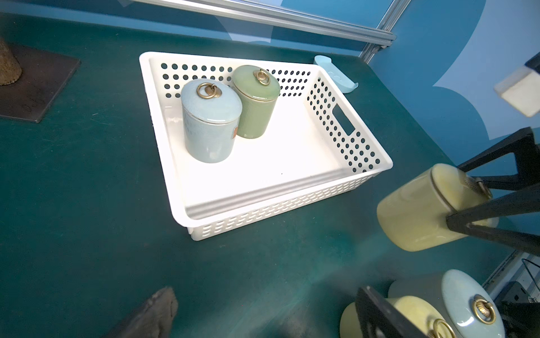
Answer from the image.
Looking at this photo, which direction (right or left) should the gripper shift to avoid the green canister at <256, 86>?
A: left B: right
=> B
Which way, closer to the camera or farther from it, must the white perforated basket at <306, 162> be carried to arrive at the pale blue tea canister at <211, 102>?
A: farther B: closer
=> B
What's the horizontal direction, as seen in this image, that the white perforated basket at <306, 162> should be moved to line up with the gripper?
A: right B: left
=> B
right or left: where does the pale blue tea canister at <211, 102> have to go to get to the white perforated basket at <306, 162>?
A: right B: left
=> A
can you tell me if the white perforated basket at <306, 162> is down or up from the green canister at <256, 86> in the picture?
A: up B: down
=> B
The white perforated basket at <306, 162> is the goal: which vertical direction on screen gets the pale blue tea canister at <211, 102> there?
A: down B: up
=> A
